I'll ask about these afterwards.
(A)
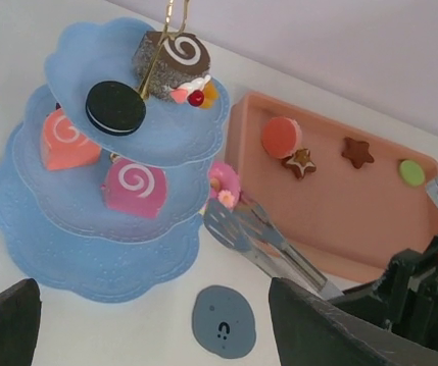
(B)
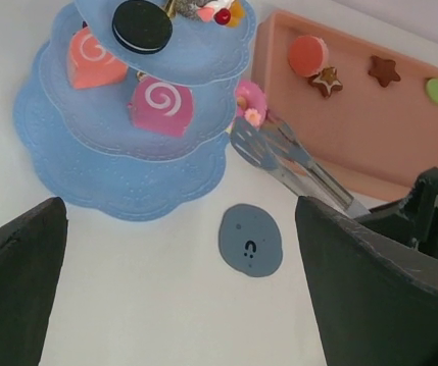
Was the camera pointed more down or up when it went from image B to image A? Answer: up
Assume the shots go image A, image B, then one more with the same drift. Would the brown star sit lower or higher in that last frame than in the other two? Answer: higher
